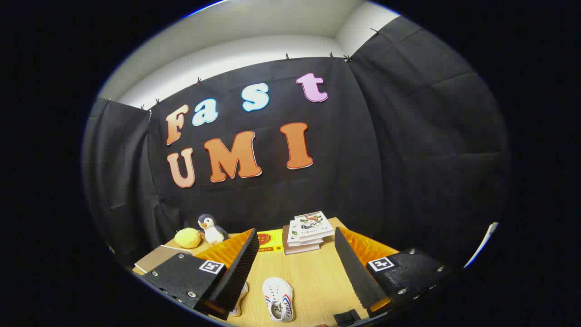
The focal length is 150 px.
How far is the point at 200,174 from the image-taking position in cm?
86.4

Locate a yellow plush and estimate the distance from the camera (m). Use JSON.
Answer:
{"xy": [188, 238], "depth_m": 0.554}

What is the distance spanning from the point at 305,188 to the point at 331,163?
0.24 m

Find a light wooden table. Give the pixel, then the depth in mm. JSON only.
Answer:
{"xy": [317, 273], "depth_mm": 372}

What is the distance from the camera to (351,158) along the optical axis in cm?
89.8

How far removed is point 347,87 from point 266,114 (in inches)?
24.88

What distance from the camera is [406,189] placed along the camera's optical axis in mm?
753

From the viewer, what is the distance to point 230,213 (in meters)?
0.89

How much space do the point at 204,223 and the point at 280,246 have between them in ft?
1.34

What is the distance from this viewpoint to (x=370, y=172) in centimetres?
90.6

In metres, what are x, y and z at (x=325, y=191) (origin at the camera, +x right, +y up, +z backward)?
(0.183, -0.159, -0.909)

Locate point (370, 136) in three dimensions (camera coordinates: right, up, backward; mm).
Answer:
(508, 255, -903)

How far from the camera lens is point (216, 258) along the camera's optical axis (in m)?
0.08

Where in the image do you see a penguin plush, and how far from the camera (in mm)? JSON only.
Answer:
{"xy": [211, 229], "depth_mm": 625}

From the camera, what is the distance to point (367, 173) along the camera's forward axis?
2.972ft

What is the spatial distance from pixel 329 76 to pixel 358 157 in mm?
720

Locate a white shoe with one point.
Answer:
[278,299]

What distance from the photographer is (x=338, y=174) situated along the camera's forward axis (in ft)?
2.96
